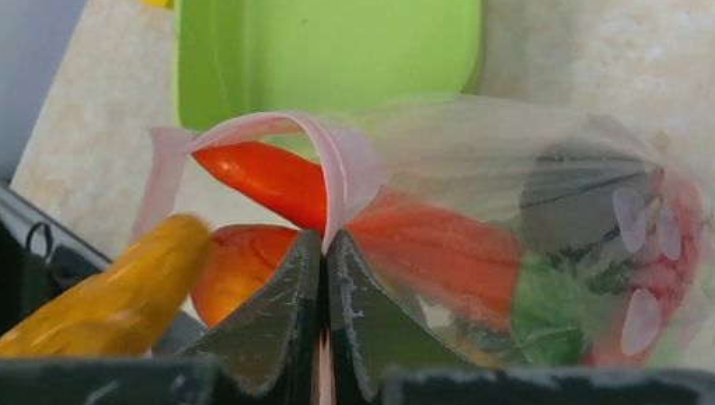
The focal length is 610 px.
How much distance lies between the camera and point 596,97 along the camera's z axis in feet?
1.418

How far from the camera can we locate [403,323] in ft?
0.302

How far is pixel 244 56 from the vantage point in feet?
1.918

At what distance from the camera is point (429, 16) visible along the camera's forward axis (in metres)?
0.501

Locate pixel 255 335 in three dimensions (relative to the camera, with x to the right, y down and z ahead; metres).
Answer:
(-0.014, 0.018, 0.085)

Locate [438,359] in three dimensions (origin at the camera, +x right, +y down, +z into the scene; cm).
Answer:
(1.0, 1.9, 7.8)

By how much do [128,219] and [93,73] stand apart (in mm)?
201

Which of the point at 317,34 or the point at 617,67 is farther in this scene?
the point at 317,34

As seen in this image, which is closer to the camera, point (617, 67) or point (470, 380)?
point (470, 380)

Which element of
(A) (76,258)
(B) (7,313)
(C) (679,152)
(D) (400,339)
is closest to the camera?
(D) (400,339)

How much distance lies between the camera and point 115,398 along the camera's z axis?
32 millimetres

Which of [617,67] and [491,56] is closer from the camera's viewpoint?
[617,67]

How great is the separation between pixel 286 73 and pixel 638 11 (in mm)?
301

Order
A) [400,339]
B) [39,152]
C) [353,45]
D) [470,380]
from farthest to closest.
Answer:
[39,152], [353,45], [400,339], [470,380]

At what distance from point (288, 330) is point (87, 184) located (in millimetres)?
664

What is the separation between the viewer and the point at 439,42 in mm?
493

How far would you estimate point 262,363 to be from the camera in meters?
0.074

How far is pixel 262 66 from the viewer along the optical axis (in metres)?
0.579

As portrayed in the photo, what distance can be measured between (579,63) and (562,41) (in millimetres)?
23

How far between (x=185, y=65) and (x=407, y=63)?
199 mm

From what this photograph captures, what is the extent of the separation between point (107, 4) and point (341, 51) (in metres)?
0.360

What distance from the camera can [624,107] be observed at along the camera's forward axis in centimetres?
42.2

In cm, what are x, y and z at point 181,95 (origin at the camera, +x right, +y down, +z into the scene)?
(-15.4, -9.3, 52.2)
